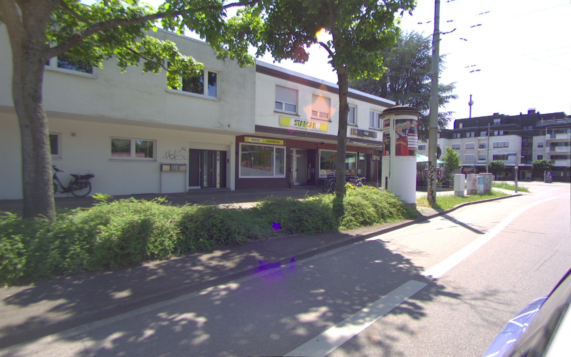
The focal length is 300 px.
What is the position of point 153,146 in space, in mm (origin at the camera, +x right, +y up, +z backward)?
(-6178, 1341, -14215)

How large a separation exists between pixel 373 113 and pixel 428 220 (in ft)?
45.4

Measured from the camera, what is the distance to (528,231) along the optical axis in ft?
27.0

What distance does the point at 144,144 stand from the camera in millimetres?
14019

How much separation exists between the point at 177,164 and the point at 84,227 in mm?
10219

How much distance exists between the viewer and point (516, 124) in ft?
219

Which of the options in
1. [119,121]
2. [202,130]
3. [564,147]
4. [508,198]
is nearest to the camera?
[119,121]

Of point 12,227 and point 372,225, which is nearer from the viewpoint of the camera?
point 12,227

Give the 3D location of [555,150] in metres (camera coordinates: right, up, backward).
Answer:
(61.14, 5.20, -65.90)

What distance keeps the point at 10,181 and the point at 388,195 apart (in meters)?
13.7

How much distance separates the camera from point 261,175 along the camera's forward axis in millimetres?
18137

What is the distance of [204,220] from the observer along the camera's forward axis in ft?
19.3

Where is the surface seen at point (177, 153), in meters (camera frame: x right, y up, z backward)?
(-5.19, 1.05, -14.76)

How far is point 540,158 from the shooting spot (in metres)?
67.9

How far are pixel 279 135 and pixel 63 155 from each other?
10.8 metres

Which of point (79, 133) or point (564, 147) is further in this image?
point (564, 147)

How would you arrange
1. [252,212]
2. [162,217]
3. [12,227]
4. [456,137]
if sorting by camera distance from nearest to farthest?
[12,227] → [162,217] → [252,212] → [456,137]

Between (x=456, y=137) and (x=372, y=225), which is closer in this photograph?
(x=372, y=225)

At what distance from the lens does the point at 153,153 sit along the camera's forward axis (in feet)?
46.6

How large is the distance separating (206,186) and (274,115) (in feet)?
17.5

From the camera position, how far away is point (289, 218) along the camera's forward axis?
288 inches

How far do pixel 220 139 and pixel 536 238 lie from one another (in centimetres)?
1358

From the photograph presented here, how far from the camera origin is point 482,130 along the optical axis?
71713mm
